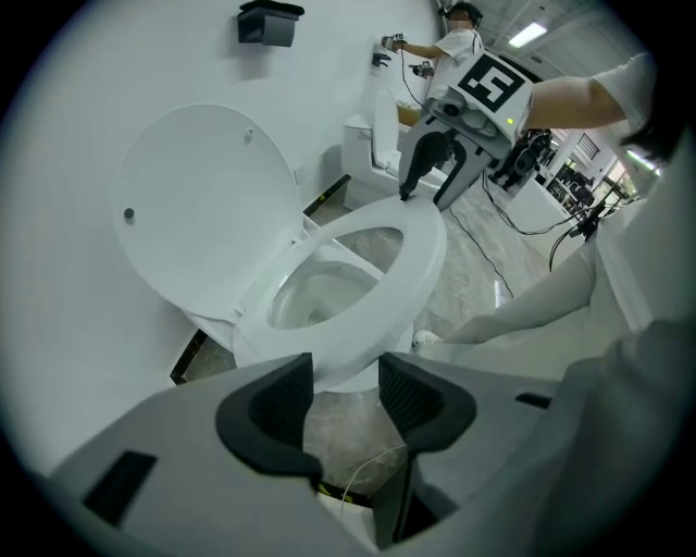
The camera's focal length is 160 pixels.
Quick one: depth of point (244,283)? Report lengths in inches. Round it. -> I'd estimate 14 in.
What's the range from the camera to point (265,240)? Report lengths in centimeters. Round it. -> Close to 38 cm.
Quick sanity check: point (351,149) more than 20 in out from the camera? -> Yes
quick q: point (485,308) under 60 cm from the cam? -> No
